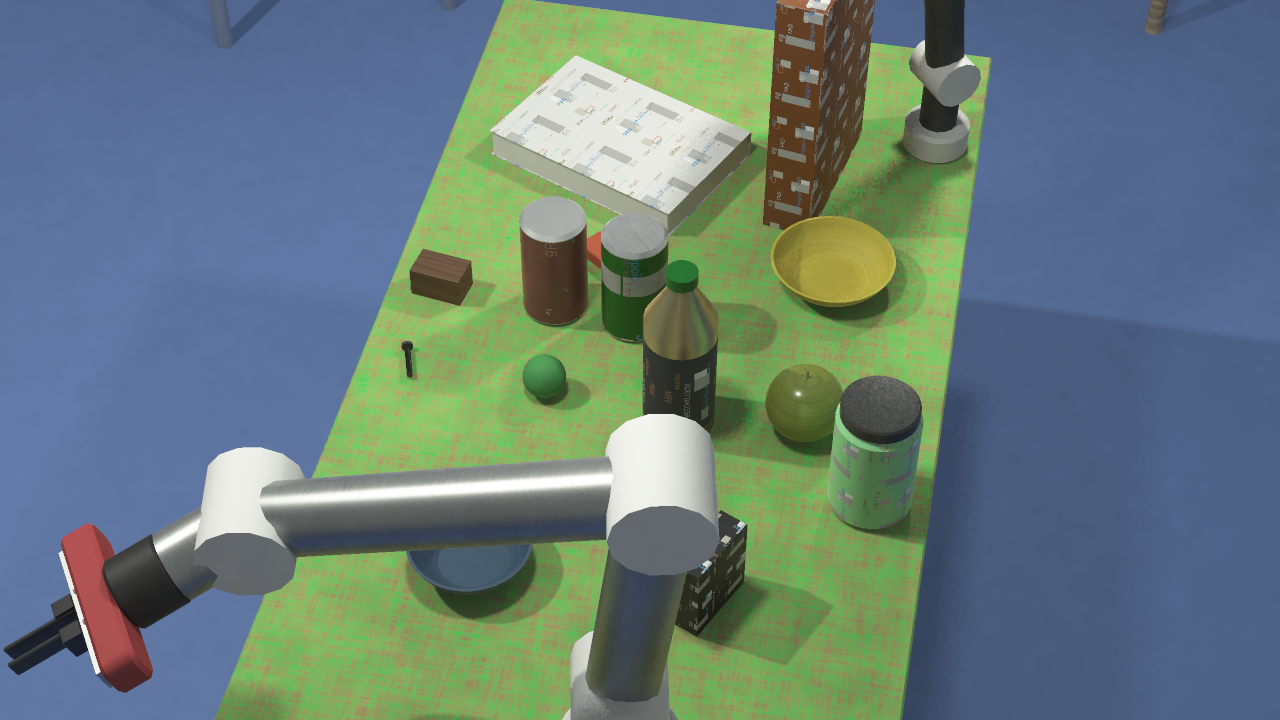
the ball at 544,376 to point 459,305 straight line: 0.5 ft
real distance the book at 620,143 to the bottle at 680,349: 1.4 ft
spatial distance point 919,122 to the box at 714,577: 2.3 ft
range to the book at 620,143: 7.5 ft
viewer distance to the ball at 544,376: 6.7 ft
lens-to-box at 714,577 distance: 6.0 ft
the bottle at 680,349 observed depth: 6.3 ft
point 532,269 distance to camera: 6.8 ft
